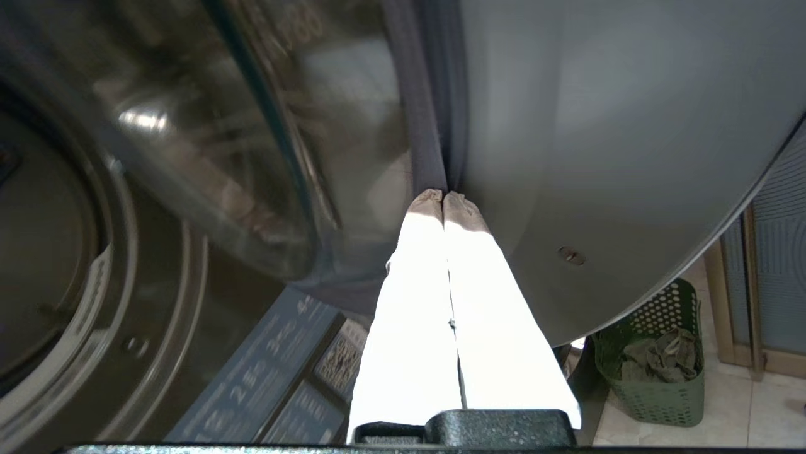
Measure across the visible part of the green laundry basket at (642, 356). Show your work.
Real size: about 34.3 cm
Endpoints: (595, 360), (702, 351)
Size in the image = sqrt((702 - 595)^2 + (360 - 351)^2) = 107 px
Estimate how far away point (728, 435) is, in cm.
120.3
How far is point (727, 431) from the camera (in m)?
1.207
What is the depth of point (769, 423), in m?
1.165
